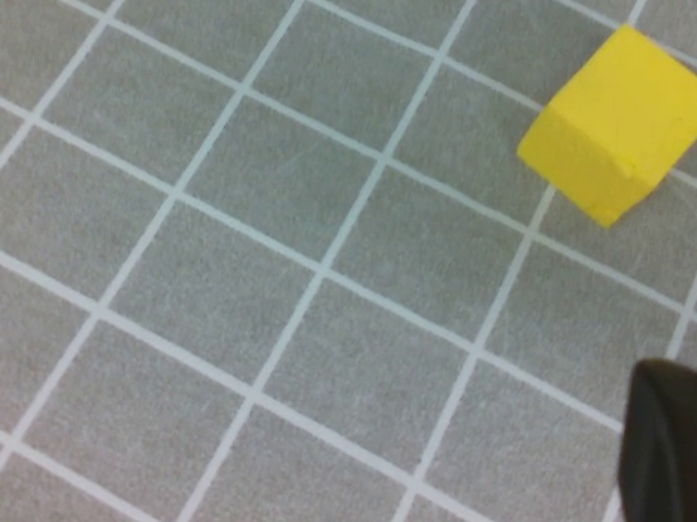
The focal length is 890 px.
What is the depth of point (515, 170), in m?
0.27
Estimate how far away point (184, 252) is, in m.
0.25
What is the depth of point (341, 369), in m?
0.24
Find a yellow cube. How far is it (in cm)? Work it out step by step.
Pixel: (623, 123)
Endpoints: (561, 192), (675, 60)
Span in the image = sqrt((675 - 561)^2 + (192 - 60)^2) = 174 px
Real span: about 4.8 cm
Depth = focal length * real span / span in the image = 890 * 4.8 / 174 = 24.6 cm
